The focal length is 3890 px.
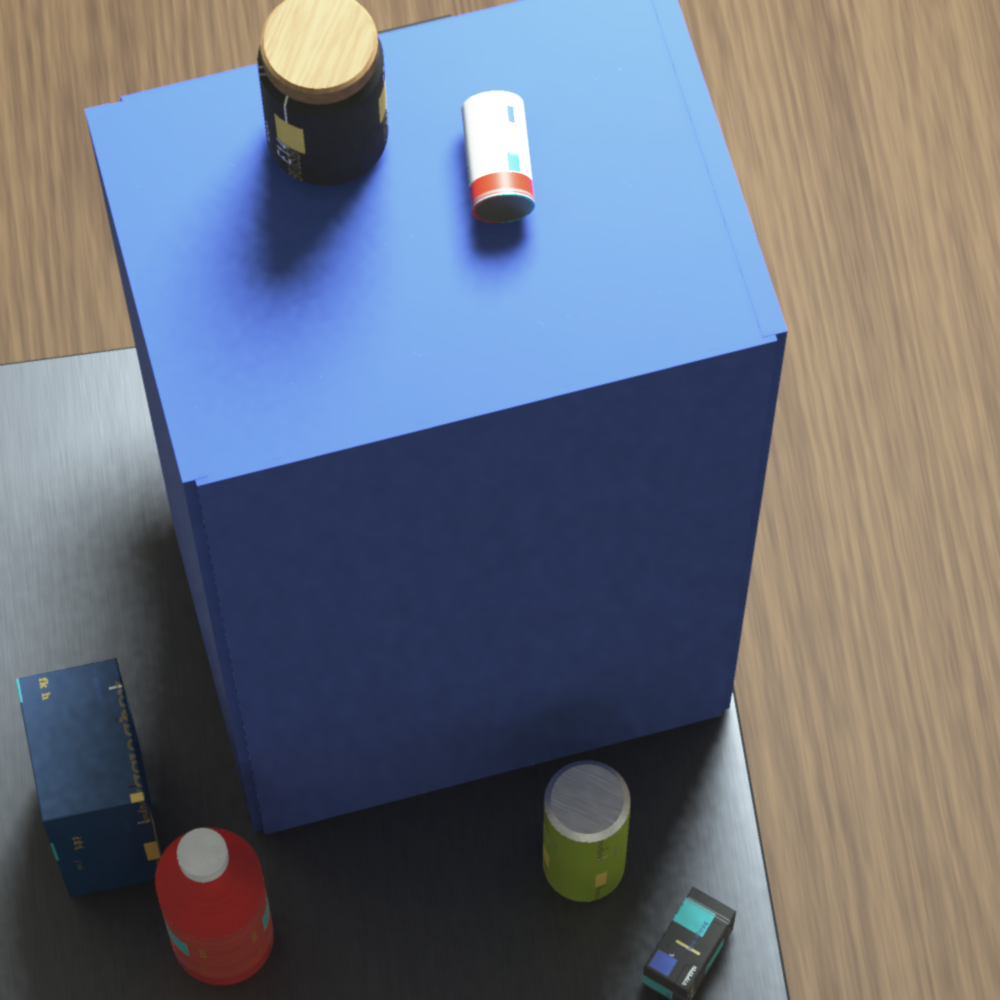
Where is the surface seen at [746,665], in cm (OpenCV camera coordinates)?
(20.4, 13.7, 321.1)

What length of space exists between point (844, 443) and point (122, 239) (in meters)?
1.35

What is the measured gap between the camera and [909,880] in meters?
3.14

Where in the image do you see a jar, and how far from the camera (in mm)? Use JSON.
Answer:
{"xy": [323, 90], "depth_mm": 1953}

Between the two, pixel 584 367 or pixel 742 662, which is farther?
pixel 742 662

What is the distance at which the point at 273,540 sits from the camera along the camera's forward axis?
6.805 feet

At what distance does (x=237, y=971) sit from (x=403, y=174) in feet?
2.08

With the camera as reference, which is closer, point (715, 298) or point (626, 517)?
point (715, 298)

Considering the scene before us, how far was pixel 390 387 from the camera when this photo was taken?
2002 millimetres

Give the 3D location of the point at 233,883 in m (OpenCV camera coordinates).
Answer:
(-0.161, 0.232, 2.353)

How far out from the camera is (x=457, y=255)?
6.665 feet

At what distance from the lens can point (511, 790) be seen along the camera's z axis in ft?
8.30

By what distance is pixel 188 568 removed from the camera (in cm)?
245.0

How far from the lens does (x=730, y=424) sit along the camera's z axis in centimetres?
209.9

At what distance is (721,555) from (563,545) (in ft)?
0.41

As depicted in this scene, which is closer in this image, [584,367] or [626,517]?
[584,367]

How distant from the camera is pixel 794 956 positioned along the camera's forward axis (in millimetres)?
3115

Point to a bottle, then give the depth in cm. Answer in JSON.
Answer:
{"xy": [215, 905], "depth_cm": 235.4}

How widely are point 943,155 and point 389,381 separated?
1.48m
